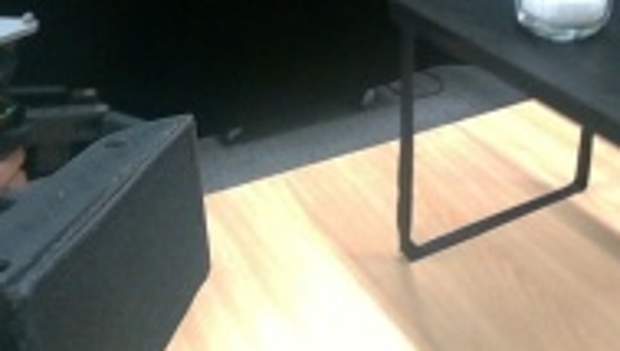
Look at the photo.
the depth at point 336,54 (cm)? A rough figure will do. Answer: That's 178 centimeters.
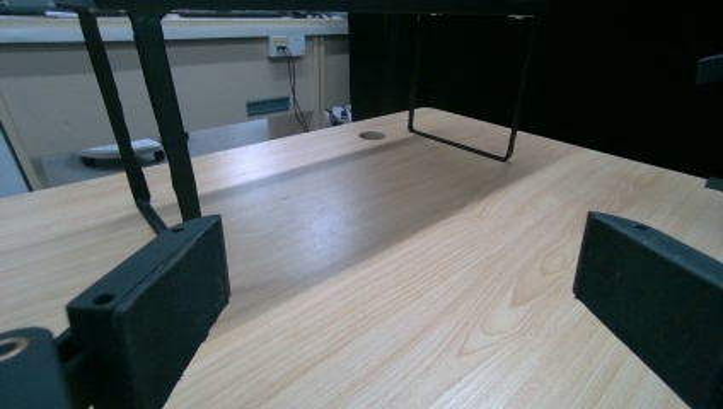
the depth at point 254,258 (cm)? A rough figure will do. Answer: That's 37 centimeters.
